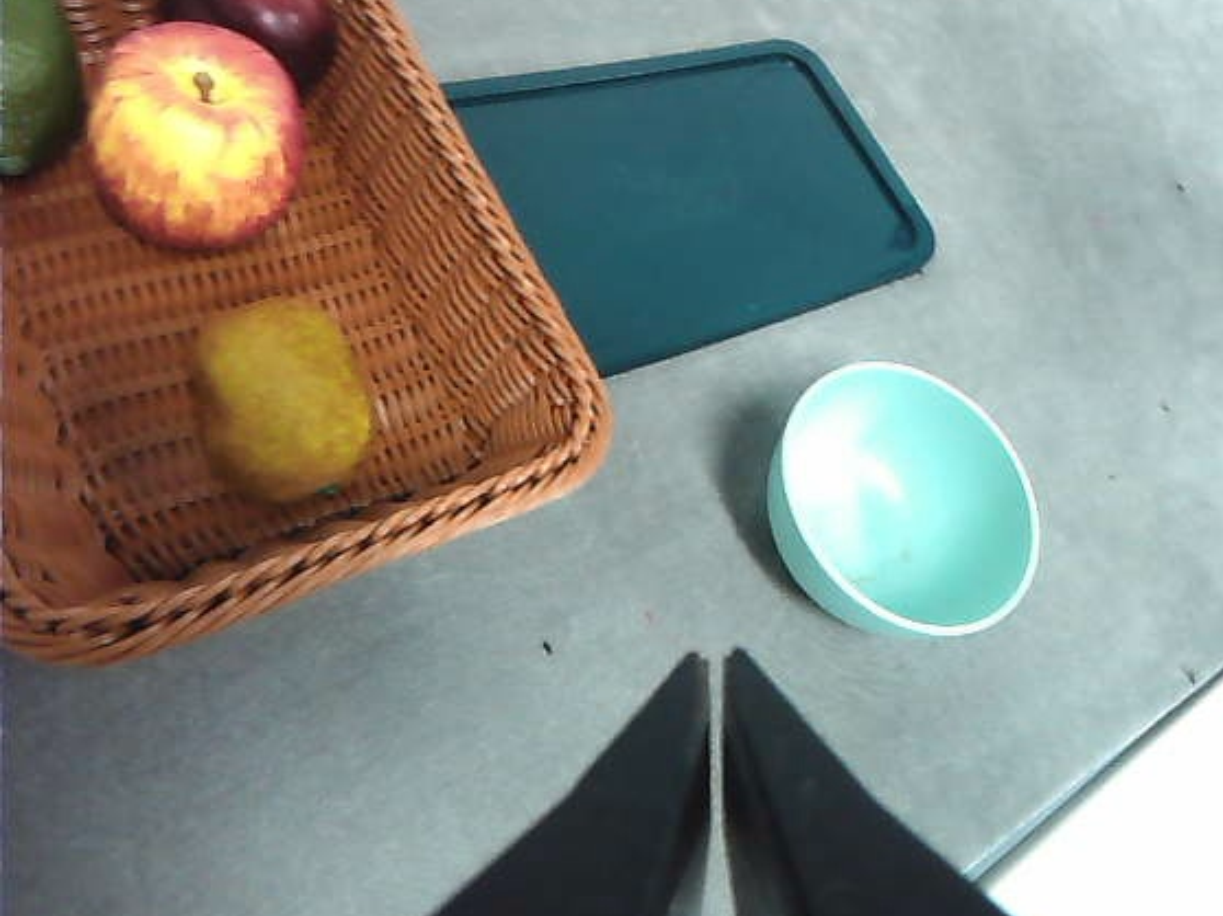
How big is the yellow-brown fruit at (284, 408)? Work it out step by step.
Actual size ≈ 6.4 cm
Edges: (242, 308), (319, 489)
Size in pixels = √((319 - 242)² + (489 - 308)²) = 197 px
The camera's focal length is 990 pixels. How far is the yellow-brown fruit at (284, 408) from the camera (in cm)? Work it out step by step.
Distance = focal length × actual size / size in pixels = 990 × 6.4 / 197 = 32.2 cm
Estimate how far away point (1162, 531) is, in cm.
53.0
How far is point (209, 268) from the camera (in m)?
0.379
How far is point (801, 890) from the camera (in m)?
0.073
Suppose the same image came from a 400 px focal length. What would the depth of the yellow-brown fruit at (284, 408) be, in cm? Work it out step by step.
Distance = focal length × actual size / size in pixels = 400 × 6.4 / 197 = 13.0 cm
